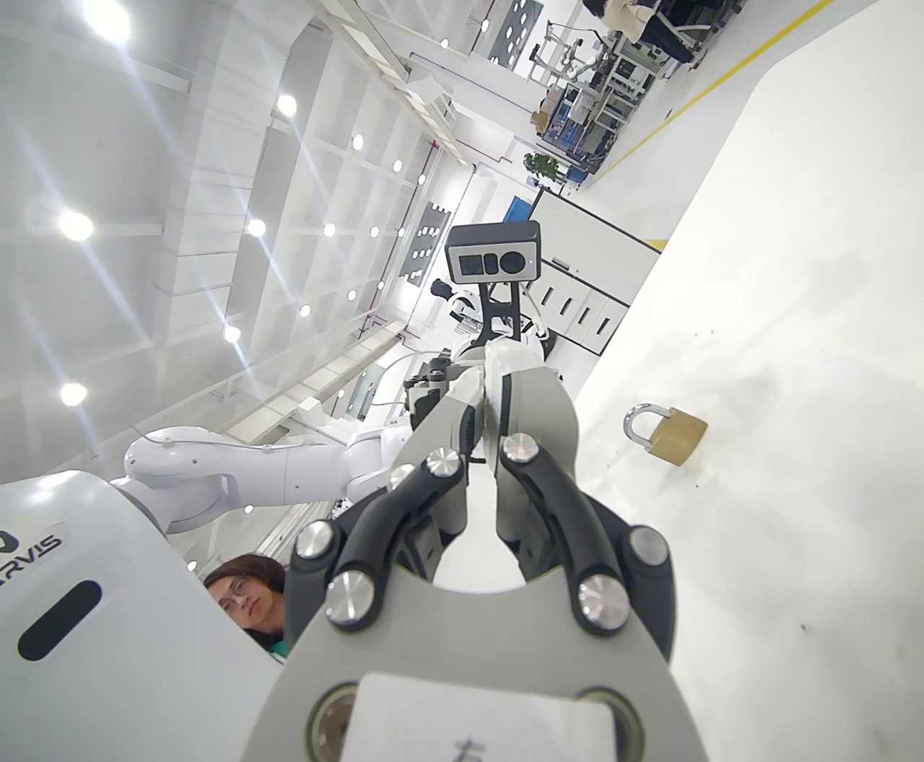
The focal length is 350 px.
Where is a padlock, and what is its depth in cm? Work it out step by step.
Position in the image: (677, 432)
Edges: (651, 454), (673, 407)
Size in pixels = √((673 − 651)² + (454 − 407)²) = 52 px
True size ≈ 4.5 cm
Depth = focal length × true size / size in pixels = 350 × 4.5 / 52 = 30.3 cm
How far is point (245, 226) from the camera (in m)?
3.596
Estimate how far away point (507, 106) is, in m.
5.249
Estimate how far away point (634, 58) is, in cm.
446.4
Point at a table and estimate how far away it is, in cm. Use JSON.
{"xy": [795, 287], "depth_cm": 25.3}
